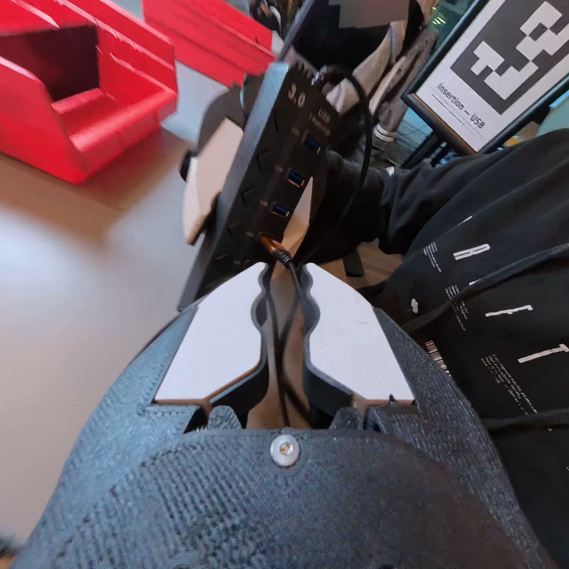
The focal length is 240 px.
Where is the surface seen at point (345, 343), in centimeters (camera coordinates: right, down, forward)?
(2.0, 1.9, 7.9)

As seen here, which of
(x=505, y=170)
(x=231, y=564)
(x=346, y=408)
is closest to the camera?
(x=231, y=564)

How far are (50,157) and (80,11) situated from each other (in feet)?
0.724

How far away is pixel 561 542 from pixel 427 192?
35.6 cm

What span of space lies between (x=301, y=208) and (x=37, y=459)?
243 mm

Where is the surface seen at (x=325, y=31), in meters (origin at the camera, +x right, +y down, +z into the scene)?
(0.024, -0.146, 0.139)

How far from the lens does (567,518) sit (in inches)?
6.75

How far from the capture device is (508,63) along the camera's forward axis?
1.516 feet

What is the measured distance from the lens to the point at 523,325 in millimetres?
221

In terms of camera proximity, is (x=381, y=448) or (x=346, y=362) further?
(x=346, y=362)

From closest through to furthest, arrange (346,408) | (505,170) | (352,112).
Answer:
(346,408), (505,170), (352,112)

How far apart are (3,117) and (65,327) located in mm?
189

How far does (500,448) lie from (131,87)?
595 mm

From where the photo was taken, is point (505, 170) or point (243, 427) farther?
point (505, 170)

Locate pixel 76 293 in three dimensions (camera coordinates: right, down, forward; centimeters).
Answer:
(-17.7, 0.8, 21.2)

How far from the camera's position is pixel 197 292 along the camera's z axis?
0.577 feet

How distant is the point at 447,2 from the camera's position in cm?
331.7

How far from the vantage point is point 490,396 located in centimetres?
22.4

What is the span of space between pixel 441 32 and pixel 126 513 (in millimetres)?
5097

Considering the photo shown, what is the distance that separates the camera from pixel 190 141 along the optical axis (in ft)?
1.275

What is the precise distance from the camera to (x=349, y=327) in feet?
0.279

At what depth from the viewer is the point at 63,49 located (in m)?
0.279
